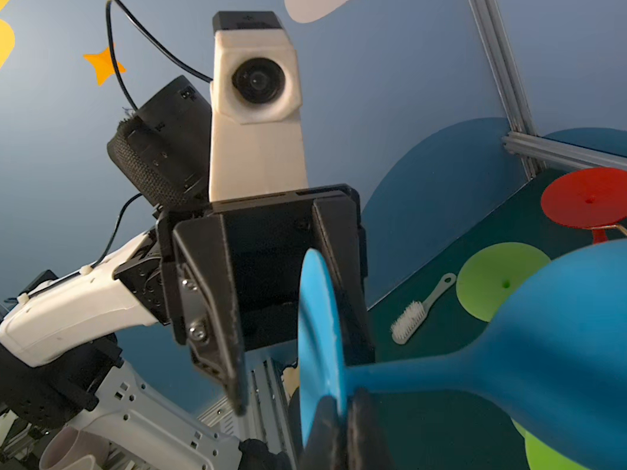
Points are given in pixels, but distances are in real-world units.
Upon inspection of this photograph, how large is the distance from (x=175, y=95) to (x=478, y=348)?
20.0cm

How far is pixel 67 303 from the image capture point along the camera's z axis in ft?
1.237

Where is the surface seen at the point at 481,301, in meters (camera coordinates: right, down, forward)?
(0.133, 0.047, 0.313)

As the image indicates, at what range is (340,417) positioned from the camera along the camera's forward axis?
9.0 centimetres

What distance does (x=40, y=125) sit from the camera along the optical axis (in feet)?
2.087

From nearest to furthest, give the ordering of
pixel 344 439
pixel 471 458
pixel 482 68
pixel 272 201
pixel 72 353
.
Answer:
pixel 344 439 → pixel 272 201 → pixel 72 353 → pixel 471 458 → pixel 482 68

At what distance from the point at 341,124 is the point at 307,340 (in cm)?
67.9

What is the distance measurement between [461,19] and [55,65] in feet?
2.376

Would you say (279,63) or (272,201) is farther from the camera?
(272,201)

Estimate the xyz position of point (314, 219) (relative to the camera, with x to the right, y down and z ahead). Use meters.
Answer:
(0.001, -0.008, 0.181)

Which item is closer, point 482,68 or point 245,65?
point 245,65

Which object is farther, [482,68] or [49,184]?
[482,68]

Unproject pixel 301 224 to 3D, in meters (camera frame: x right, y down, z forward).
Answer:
(-0.005, -0.006, 0.184)

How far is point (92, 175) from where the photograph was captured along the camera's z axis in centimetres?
68.3

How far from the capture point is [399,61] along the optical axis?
74.2cm

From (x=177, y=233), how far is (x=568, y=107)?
0.799 m

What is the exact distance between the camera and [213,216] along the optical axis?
17.3 centimetres

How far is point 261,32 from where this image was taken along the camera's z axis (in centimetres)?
15.5

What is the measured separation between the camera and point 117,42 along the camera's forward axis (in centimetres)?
61.6

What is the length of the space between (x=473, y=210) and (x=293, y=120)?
82.2 cm

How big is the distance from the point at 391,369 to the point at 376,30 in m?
0.722

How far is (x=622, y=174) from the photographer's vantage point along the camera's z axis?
324mm

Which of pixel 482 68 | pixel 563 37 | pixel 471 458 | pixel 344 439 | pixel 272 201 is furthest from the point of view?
pixel 482 68
